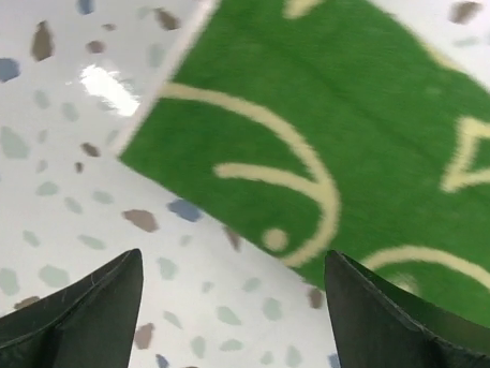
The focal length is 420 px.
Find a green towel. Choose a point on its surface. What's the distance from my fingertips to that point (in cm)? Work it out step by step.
Where the fingertips would meet: pixel (232, 261), depth: about 14.9 cm
Green towel: pixel (317, 129), depth: about 20.4 cm
Ahead = object depth - fingertip depth = 20.4 - 14.9 = 5.5 cm
Right of the fingertips: about 4.1 cm
Down from the fingertips: about -5.7 cm
Distance = sqrt(ahead^2 + right^2 + down^2) = sqrt(5.5^2 + 4.1^2 + (-5.7)^2) = 8.9 cm
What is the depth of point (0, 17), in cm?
21.5
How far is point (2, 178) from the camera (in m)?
0.241
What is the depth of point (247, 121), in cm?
20.4
